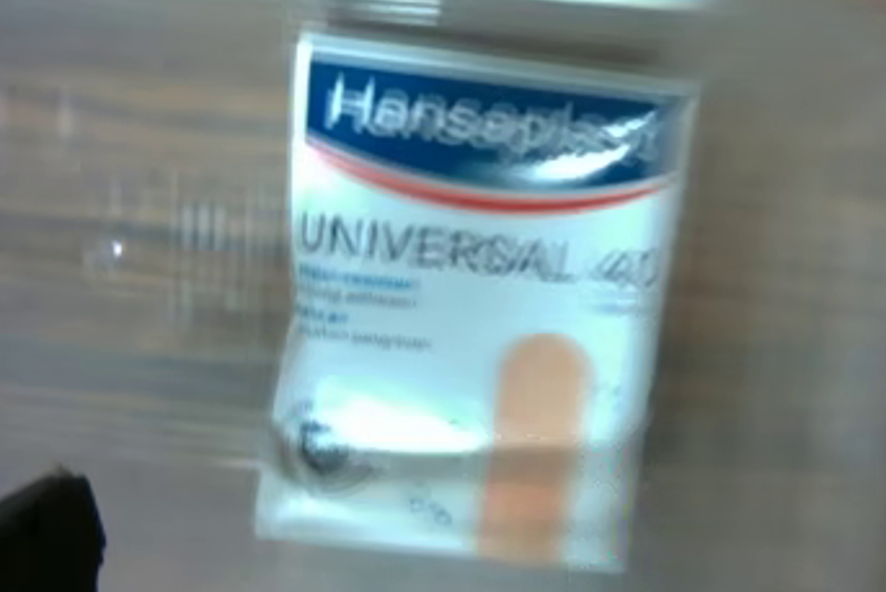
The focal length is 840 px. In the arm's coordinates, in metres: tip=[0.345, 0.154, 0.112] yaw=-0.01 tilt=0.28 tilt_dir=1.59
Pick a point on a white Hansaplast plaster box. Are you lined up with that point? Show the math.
White Hansaplast plaster box: at (481, 324)
Spot straight below the gripper: (491, 333)
Gap right in the image ≈ -0.002 m
Gap up in the image ≈ 0.002 m
Image right, in the arm's axes = (cos(yaw), sin(yaw)) = (cos(-0.01), sin(-0.01)) = (1.000, -0.010)
Image up, in the arm's axes = (-sin(yaw), cos(yaw)) = (0.010, 1.000)
Move = gap right × image right + gap up × image up = -0.002 × (1.000, -0.010) + 0.002 × (0.010, 1.000) = (-0.002, 0.002) m
Target = tip + move = (0.345, 0.154) + (-0.002, 0.002) = (0.343, 0.156) m
Distance to move = √((-0.002)² + 0.002²) = 0.003 m
Lined up (within 0.02 m)? 0.003 < 0.02, so yes
